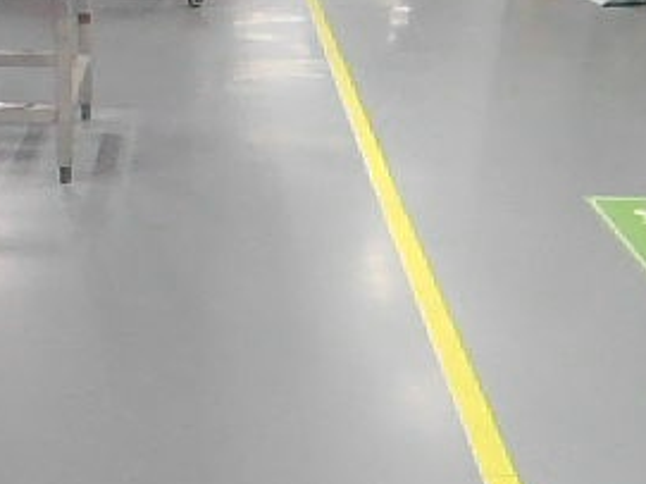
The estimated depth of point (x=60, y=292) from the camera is 2.37 metres.
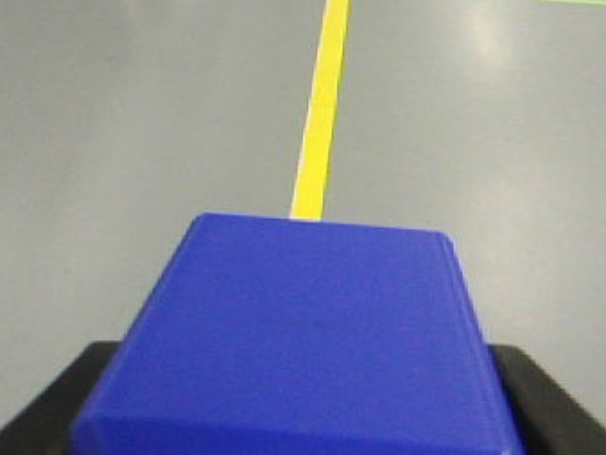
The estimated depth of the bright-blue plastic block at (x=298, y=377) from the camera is 0.10 metres.
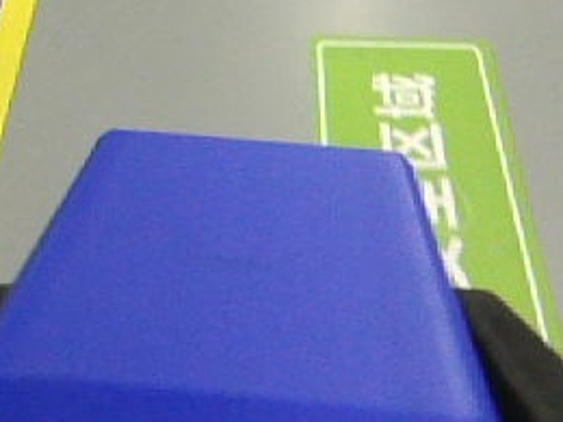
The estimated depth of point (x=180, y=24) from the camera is 1.73 metres.
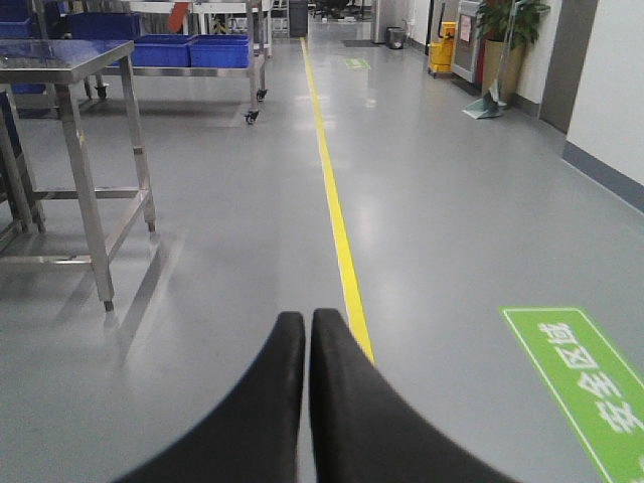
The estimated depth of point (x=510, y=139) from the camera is 3.42 metres.
